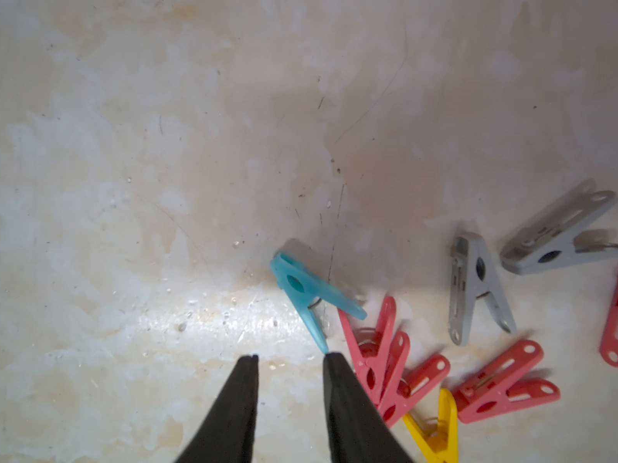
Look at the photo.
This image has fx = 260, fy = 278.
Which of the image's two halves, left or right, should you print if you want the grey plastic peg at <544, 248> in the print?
right
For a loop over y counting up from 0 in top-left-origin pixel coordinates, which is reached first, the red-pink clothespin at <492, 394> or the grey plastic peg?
the grey plastic peg
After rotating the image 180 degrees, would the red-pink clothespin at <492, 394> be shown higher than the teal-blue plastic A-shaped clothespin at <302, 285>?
yes
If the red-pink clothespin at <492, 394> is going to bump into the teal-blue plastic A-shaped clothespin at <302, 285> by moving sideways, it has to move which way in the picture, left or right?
left
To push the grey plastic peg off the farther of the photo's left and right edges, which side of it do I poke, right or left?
right
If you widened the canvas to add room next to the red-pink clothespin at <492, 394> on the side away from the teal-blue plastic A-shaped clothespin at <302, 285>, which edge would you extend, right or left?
right
